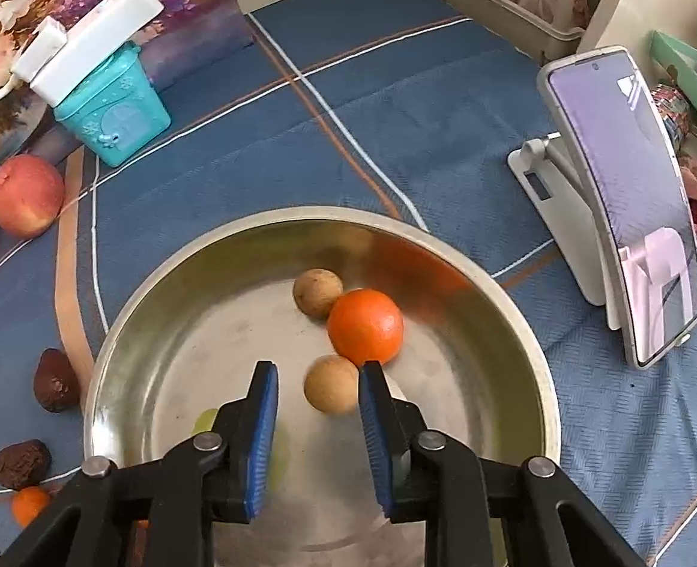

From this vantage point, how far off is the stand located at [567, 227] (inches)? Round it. I'd estimate 7 inches.
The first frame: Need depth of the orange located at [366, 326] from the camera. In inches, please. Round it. Close to 6 inches.
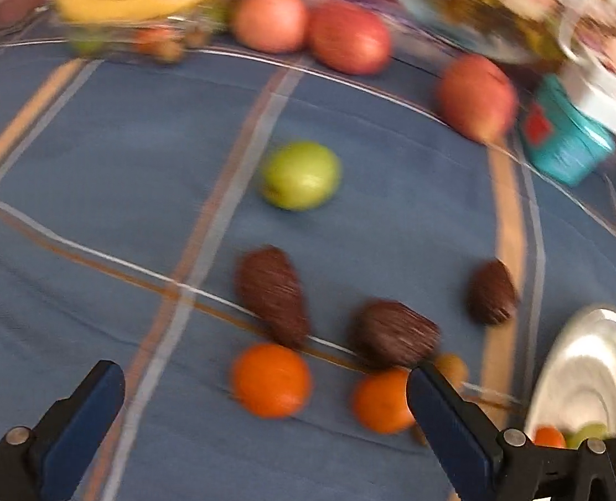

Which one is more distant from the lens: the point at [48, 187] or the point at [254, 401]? I'd go with the point at [48, 187].
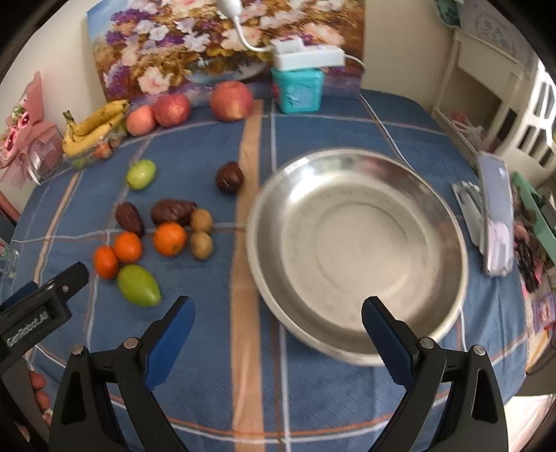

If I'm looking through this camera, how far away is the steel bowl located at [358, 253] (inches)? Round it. The steel bowl located at [358, 253] sits about 8 inches away.
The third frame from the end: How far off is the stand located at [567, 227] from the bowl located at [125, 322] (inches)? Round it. Roughly 10 inches in a straight line.
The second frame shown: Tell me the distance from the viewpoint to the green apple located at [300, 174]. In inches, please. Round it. 8 inches.
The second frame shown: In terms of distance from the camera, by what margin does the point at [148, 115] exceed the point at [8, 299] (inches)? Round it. Something like 3 inches.
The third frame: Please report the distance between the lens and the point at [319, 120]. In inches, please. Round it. It's about 12 inches away.
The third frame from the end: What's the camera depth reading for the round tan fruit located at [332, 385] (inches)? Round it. Roughly 6 inches from the viewpoint.
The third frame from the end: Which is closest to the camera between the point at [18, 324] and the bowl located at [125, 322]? The bowl located at [125, 322] is closer to the camera.
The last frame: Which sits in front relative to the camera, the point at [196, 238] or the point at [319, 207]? The point at [196, 238], I think.
